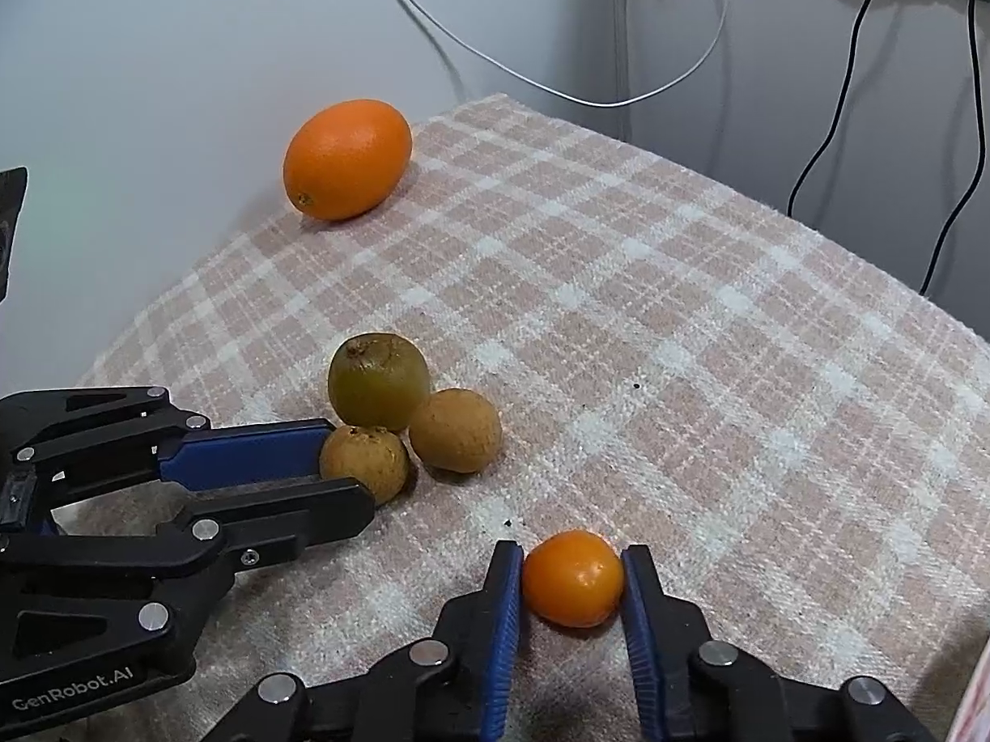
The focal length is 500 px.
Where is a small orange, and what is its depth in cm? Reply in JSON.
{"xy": [572, 577], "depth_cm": 10.7}
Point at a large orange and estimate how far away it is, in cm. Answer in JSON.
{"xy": [348, 157], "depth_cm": 20.1}
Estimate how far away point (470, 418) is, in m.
0.14
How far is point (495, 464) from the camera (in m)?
0.15
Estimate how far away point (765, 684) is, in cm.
6.9
